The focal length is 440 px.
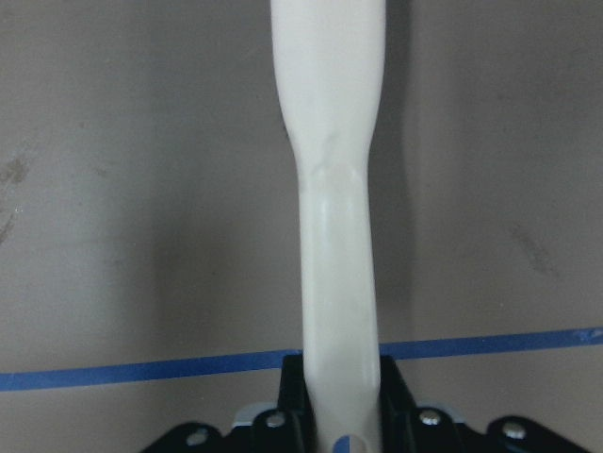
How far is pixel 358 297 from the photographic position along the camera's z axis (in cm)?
14.2

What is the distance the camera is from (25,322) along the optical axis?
22.4 cm

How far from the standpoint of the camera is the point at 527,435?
0.102m

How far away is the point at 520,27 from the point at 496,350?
0.533 feet

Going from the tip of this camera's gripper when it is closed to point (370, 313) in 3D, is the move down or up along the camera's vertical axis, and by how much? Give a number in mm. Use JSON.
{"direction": "up", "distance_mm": 29}

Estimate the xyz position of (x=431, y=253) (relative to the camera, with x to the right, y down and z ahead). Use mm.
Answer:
(65, 13, 224)

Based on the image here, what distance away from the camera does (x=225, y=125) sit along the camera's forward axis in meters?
0.210

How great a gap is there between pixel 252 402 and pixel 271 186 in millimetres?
116

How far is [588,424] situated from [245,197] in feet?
0.746

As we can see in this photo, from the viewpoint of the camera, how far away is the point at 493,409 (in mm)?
240

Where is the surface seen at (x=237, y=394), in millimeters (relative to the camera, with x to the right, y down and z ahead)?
(-35, 89, 234)

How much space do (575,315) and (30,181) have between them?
0.939 feet

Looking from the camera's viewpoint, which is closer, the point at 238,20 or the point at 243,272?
the point at 238,20

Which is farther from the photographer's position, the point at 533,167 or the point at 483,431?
the point at 483,431

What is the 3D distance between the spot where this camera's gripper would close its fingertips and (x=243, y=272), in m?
0.084

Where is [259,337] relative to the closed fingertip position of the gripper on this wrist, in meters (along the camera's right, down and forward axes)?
(-0.036, 0.000, 0.069)

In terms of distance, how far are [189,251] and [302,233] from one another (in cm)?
9.1

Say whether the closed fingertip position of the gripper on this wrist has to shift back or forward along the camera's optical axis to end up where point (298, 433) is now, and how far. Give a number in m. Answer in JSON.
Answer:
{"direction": "back", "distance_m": 0.051}

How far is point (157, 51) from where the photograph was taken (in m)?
0.203

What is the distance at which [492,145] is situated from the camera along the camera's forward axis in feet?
0.706

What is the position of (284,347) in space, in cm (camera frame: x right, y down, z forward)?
(-1.0, 6.3, 23.0)

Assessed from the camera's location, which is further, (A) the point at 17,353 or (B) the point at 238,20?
(A) the point at 17,353

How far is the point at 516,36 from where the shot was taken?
20.7 cm

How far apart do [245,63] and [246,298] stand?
0.115 metres

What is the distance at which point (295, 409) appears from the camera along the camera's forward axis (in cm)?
12.2
